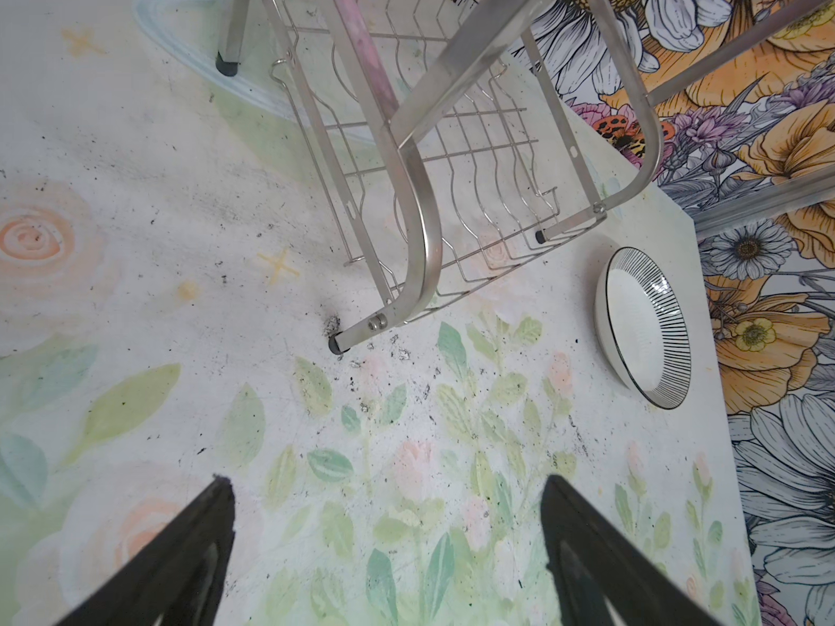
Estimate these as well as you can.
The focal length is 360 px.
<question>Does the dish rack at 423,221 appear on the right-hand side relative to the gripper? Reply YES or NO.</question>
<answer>YES</answer>
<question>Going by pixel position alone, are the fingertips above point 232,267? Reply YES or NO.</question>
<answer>NO</answer>
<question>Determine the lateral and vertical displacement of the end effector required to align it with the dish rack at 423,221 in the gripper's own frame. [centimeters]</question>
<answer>right by 1.3 cm, then up by 4.6 cm</answer>
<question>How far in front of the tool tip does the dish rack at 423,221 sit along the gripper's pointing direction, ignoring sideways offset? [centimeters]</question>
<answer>8.8 cm</answer>
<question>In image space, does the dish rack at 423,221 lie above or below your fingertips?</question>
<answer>above</answer>
